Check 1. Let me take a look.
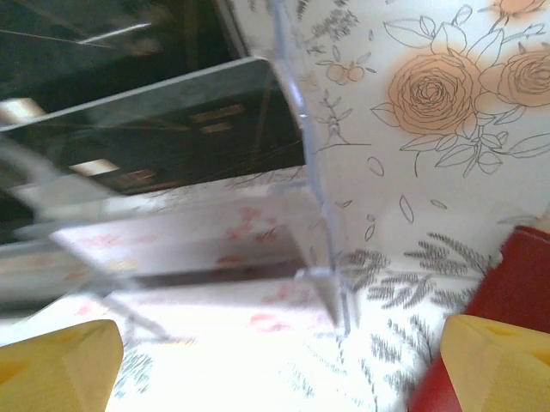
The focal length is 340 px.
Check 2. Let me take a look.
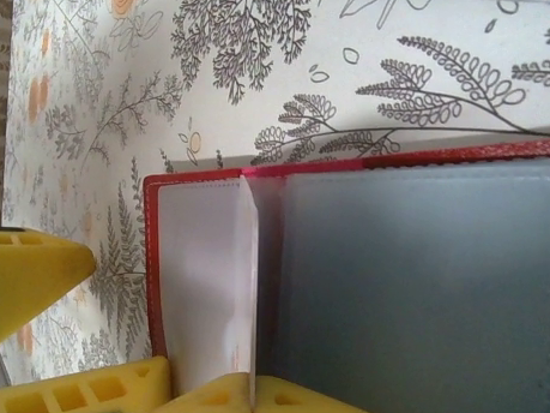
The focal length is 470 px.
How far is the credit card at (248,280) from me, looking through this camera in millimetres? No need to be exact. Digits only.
121
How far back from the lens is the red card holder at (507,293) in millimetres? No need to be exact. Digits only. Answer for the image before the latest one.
125
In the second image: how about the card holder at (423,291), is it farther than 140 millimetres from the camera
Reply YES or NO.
NO.
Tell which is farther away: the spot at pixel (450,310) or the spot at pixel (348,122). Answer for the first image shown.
spot at pixel (348,122)
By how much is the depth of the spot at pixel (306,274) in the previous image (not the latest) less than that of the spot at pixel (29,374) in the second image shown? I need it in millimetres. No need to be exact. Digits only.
258
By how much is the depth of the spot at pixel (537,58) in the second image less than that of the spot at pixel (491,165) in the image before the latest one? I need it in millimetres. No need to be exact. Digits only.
69
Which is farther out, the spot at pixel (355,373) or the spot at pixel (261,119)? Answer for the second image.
spot at pixel (261,119)
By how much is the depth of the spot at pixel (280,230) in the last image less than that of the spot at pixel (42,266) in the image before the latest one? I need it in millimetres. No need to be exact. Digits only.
36
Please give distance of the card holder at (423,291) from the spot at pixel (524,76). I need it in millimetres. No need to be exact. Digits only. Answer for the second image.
39
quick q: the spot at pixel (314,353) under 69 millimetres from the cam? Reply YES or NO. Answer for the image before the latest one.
NO.
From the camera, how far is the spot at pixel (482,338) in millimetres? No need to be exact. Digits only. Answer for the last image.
77
